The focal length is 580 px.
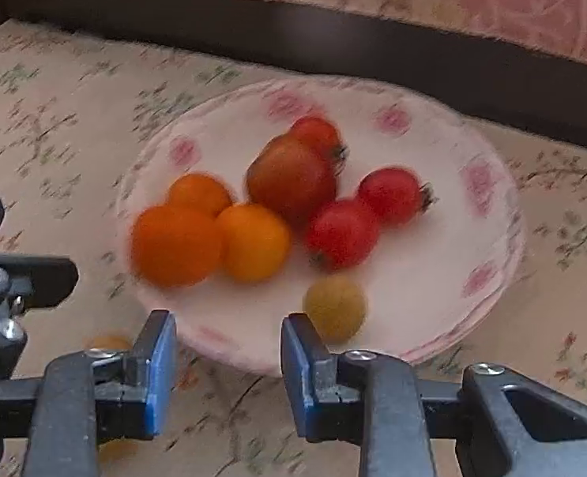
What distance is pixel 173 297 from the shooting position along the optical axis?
9.29 inches

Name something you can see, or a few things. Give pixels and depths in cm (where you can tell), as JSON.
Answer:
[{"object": "large dark-red tomato", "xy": [290, 170], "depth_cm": 25.9}, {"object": "small orange fruit", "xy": [111, 343]}, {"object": "white floral plate", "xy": [483, 155], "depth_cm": 27.6}, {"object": "tan longan", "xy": [335, 308], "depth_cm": 22.8}]

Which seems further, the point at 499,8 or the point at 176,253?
the point at 499,8

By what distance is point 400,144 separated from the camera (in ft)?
1.001

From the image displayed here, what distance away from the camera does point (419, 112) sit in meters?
0.302

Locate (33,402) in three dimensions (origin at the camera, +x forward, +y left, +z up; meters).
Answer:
(0.084, 0.040, -0.027)

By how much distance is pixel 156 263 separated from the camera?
0.747 ft

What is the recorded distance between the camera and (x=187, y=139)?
11.68 inches

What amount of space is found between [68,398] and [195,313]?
15.7cm

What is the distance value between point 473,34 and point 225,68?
166 mm

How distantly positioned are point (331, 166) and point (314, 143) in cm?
1.4

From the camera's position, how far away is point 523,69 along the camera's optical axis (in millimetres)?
312

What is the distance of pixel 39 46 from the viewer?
1.359 ft

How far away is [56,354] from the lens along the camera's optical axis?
24.2 cm

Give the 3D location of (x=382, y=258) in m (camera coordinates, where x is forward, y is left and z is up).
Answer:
(0.267, -0.041, -0.009)

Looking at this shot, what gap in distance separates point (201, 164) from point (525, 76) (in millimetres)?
191

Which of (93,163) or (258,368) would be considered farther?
(93,163)

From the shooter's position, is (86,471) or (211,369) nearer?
(86,471)
